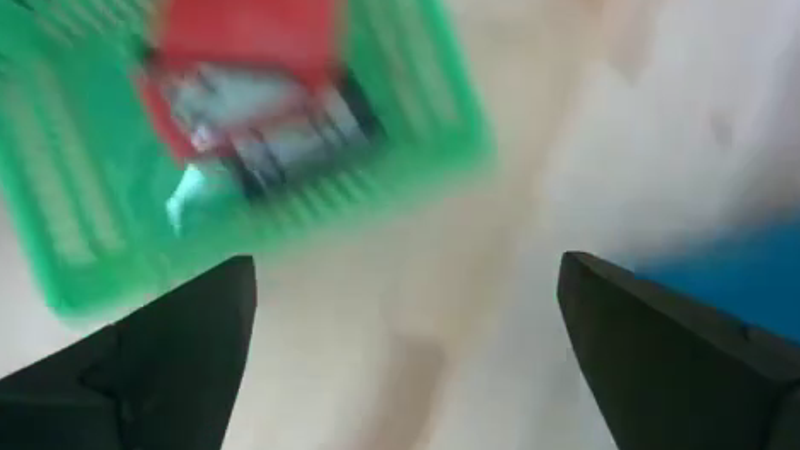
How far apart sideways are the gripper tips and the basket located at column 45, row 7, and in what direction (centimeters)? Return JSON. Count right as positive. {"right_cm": -12.2}
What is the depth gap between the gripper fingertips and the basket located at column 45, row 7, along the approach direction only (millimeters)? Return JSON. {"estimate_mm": 104}
